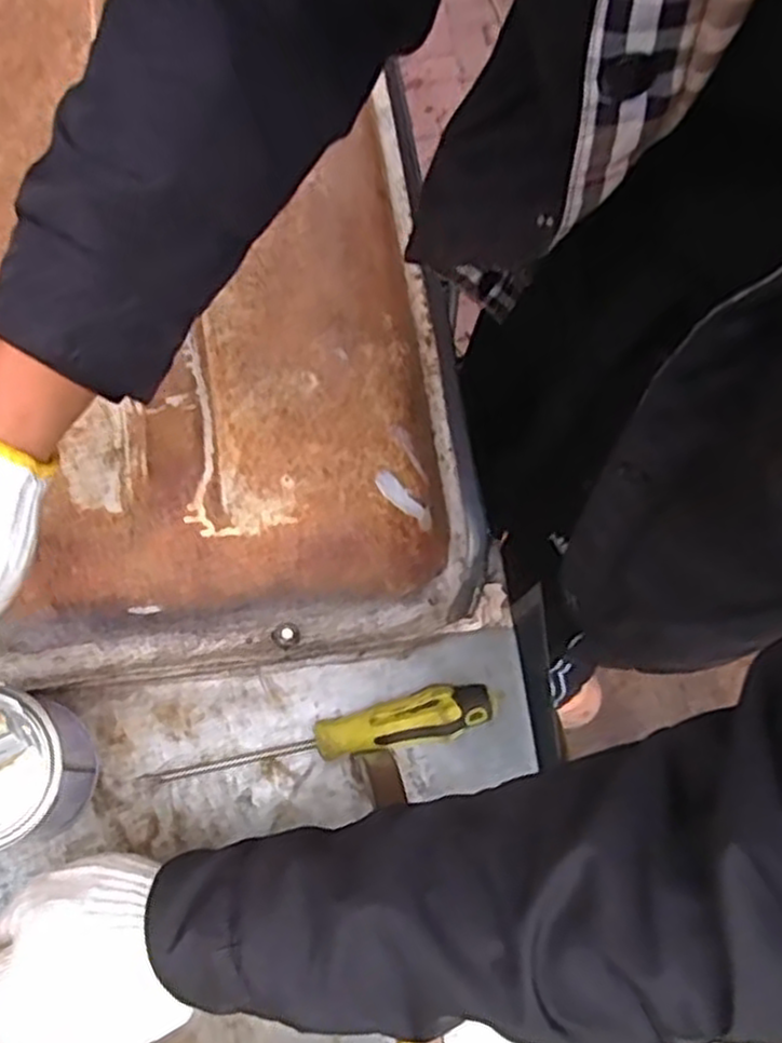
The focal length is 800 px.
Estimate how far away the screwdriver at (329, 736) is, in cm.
50.6
